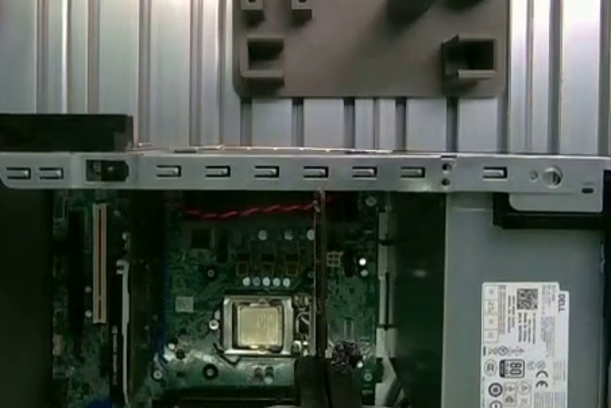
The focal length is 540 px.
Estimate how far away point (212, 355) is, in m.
0.400
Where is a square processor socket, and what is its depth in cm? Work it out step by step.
Position in the image: (255, 322)
Opposite edges: (223, 325), (292, 327)
Apparent span = sqrt((292 - 223)**2 + (327 - 325)**2) = 69 px
Physical span ~ 5.1 cm
Distance = focal length * physical span / apparent span = 540 * 5.1 / 69 = 39.9 cm
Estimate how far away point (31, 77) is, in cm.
41.0
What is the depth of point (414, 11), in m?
0.394
